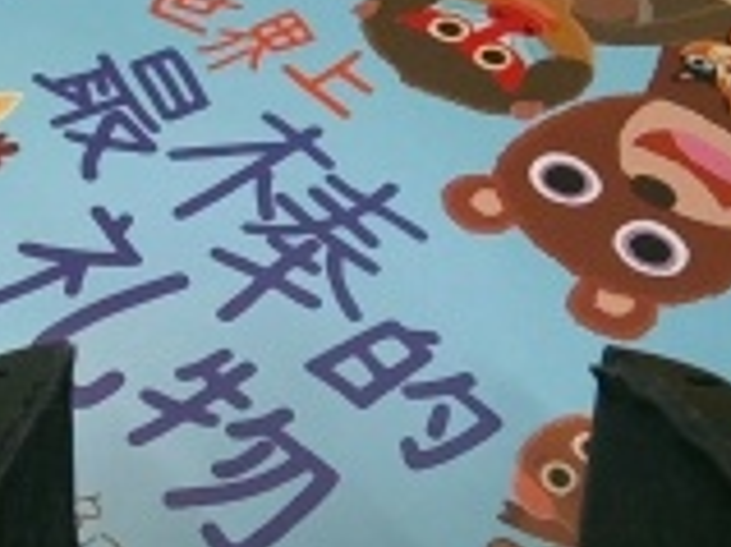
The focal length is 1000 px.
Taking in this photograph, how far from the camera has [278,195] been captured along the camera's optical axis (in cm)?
16.0

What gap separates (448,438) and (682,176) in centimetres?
6.8

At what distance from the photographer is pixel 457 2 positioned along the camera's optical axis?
19.9cm

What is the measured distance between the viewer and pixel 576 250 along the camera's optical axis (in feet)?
0.524

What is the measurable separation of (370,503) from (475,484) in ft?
0.046

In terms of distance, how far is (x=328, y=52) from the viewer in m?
0.185

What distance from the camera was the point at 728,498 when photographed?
0.074 metres

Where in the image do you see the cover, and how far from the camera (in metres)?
(250,181), 0.162 metres

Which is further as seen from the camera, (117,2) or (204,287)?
(117,2)

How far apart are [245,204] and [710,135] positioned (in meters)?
0.081

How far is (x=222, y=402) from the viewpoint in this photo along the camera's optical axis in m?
0.134

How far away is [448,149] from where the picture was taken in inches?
6.75

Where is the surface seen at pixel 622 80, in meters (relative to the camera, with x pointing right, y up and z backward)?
(0.045, 0.034, -0.188)

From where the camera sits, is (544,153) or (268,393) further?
(544,153)

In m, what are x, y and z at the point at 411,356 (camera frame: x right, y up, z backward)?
(0.006, -0.012, -0.143)

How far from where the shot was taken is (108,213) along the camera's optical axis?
15.3 cm

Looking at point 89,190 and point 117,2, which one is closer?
point 89,190
